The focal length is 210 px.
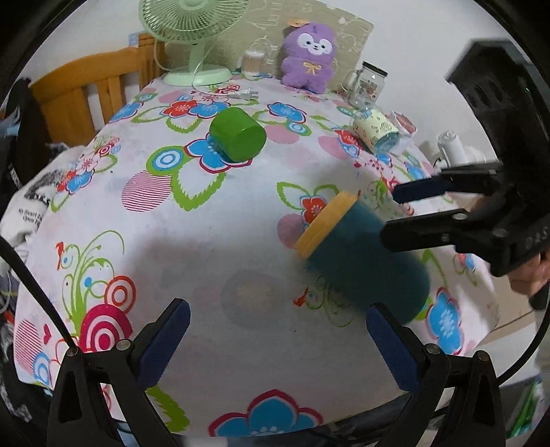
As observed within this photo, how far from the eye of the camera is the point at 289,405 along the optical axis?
114mm

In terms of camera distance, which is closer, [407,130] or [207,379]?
[207,379]

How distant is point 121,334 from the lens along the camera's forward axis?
0.362ft

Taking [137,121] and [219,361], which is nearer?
[219,361]

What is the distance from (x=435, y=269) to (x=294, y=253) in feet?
0.633

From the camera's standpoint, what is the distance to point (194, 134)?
242mm

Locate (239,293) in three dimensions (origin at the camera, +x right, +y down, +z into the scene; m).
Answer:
(-0.028, 0.039, 0.151)

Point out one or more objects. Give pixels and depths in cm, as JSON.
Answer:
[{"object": "floral tablecloth", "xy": [206, 248], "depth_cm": 16.5}, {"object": "green cup", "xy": [238, 134], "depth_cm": 19.0}]

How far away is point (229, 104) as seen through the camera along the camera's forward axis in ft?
1.024

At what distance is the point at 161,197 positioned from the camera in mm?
179

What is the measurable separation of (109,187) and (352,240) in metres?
0.240

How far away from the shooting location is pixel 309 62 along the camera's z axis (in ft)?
1.239

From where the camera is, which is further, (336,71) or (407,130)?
(336,71)

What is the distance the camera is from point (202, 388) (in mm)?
108

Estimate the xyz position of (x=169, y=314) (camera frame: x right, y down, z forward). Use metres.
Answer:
(-0.052, 0.036, 0.088)

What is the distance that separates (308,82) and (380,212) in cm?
41.4

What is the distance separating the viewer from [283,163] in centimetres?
24.3

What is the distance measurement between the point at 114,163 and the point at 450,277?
461 mm
